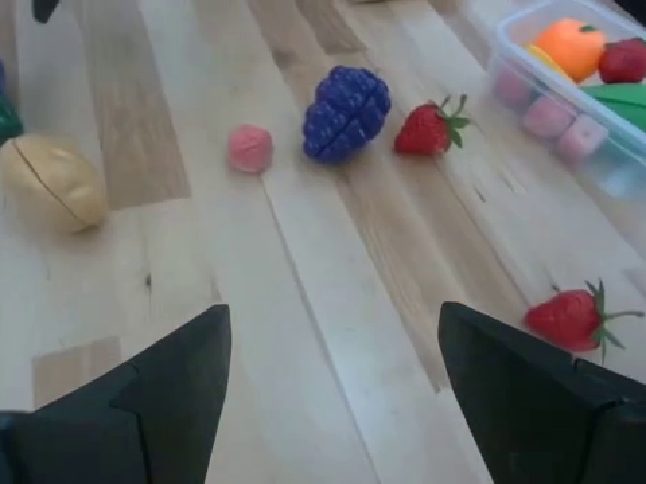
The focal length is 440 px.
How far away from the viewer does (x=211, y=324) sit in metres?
0.090

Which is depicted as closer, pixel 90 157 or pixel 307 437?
pixel 307 437

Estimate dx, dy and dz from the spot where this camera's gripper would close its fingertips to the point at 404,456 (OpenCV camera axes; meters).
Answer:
(0.034, 0.079, 0.091)

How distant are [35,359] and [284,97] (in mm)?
228

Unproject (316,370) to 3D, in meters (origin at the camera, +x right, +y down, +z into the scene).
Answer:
(-0.003, 0.063, 0.213)

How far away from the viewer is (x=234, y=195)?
0.260 metres

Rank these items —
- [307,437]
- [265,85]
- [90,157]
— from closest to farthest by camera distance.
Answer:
[307,437] < [90,157] < [265,85]

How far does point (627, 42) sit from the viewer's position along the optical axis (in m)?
0.326

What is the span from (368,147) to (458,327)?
22.3cm

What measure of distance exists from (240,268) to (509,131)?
236 millimetres

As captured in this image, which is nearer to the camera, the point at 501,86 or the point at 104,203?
the point at 104,203

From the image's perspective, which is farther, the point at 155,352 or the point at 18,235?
the point at 18,235

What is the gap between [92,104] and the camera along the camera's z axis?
27.8 cm

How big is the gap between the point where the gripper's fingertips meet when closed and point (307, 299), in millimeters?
125

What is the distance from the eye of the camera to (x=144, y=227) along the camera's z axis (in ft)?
0.777

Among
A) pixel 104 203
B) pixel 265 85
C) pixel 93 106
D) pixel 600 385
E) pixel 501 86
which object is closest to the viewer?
pixel 600 385

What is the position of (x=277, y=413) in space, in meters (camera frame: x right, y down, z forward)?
(-0.021, 0.079, 0.199)

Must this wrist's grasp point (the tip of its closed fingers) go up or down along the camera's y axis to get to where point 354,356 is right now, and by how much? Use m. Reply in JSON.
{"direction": "down", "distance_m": 0.039}

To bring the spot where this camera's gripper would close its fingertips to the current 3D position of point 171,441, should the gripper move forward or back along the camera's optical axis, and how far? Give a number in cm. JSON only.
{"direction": "back", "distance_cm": 4.3}

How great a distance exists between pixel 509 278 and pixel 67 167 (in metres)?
0.249

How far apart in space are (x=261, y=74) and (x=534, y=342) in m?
0.294

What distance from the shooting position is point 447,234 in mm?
275

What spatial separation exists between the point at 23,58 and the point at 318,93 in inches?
8.23

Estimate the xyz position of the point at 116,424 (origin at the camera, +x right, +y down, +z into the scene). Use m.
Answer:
(-0.025, 0.022, 0.051)

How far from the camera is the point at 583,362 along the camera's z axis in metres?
0.075

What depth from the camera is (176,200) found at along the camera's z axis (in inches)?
9.85

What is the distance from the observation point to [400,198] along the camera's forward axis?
0.933 feet
